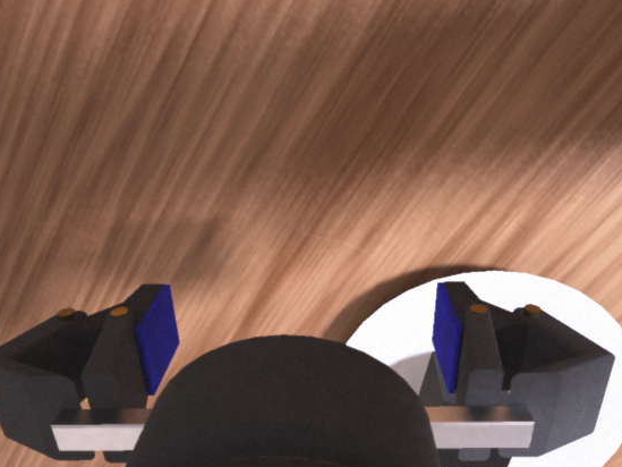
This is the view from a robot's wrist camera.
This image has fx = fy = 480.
1. Distance of point 551,122 from the lens in inches? Answer in JSON.
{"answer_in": 8.8}
2. Which one is more in the foreground, point 275,294 or point 324,107? Answer in JSON.
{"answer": "point 324,107"}
3. What distance separates point 530,49 from the camera in inches? Answer in JSON.
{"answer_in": 8.4}
